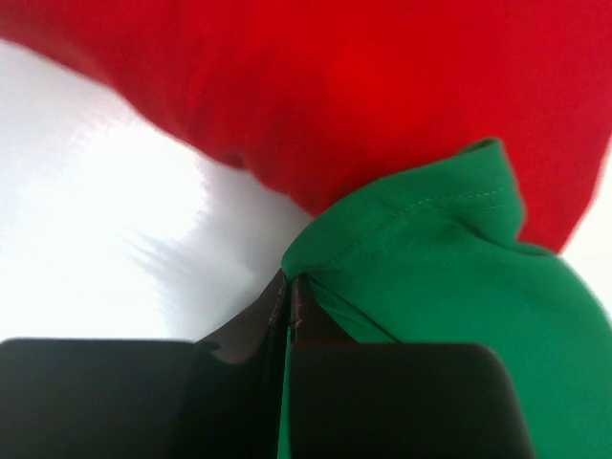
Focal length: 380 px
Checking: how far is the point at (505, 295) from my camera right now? About 15.3 centimeters.
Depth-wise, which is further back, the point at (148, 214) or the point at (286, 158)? The point at (148, 214) is further away.
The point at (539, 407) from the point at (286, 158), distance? Around 15.9 centimeters, point to point.
